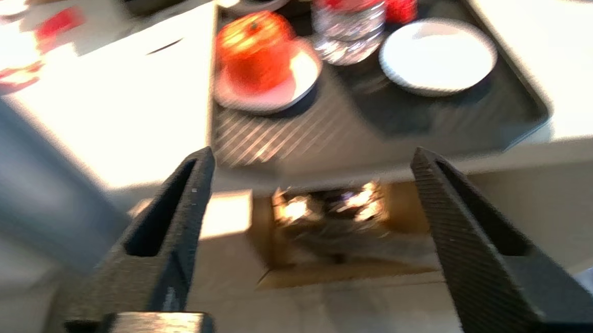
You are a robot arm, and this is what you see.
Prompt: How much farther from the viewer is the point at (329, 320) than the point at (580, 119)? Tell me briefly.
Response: 0.711 m more distance.

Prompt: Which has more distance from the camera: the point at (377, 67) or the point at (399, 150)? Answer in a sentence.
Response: It would be the point at (377, 67).

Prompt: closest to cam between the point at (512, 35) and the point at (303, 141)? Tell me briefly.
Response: The point at (303, 141), by the look of it.

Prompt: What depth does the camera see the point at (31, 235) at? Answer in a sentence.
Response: The point at (31, 235) sits about 0.243 m away.

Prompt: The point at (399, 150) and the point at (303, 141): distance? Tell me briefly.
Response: 0.088 m or so.

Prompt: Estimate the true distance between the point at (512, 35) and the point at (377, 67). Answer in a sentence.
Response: That's roughly 0.159 m.

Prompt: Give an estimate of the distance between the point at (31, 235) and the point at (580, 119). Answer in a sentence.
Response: I'd say 0.469 m.

